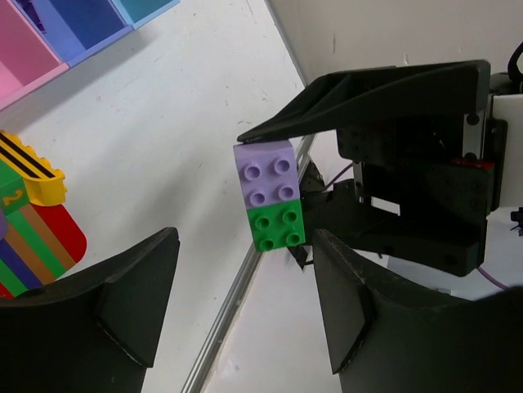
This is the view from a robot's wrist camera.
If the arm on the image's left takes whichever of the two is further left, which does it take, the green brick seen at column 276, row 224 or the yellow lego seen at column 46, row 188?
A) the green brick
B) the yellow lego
B) the yellow lego
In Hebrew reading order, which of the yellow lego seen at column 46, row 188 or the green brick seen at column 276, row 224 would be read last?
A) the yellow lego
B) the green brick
A) the yellow lego
